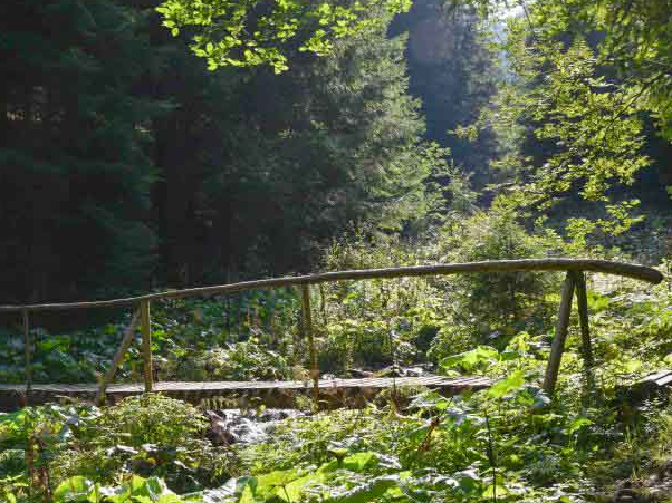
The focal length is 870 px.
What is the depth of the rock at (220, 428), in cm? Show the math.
Edges: (209, 410), (226, 445)
Real size ≈ 29.2 cm
Size in the image = √((226 − 209)² + (445 − 410)²) = 39 px
Depth = focal length × real size / size in the image = 870 × 29.2 / 39 = 651.4 cm
